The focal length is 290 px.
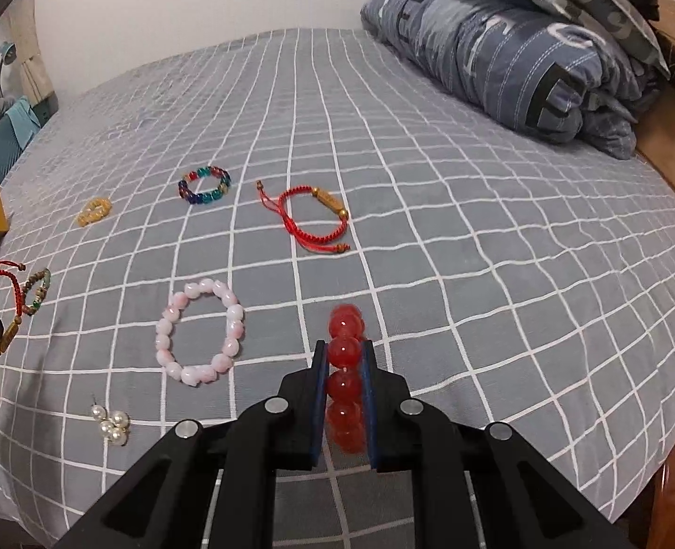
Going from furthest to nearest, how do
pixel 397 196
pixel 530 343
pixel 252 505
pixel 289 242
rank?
pixel 397 196 > pixel 289 242 > pixel 530 343 > pixel 252 505

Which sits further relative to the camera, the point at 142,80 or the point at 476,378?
the point at 142,80

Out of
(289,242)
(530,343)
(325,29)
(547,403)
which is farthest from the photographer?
(325,29)

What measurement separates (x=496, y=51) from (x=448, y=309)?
17.26 inches

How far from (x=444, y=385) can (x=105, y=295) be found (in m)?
0.267

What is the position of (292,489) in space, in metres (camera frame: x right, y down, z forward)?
(-0.024, 0.109, 0.117)

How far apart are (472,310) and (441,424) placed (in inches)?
5.33

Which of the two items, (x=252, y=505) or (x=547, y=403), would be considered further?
(x=547, y=403)

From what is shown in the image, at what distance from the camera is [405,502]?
4.40 inches

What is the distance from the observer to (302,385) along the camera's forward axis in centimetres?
8.5

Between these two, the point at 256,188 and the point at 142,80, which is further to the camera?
the point at 142,80

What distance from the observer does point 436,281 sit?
0.647 ft

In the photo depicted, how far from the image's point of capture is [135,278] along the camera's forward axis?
0.654ft

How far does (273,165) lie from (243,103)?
299mm

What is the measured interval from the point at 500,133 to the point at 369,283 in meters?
0.367

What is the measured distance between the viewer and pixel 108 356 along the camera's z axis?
0.158 meters

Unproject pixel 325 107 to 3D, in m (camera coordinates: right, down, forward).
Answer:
(-0.022, -0.271, 0.418)

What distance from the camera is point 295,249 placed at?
0.216 meters

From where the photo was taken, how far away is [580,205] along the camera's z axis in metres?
0.243

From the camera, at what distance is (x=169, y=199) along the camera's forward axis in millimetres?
263

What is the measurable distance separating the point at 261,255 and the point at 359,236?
0.252ft

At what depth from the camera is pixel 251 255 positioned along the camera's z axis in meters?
0.213

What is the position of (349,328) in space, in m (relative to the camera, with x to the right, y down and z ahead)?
(0.005, 0.023, 0.122)
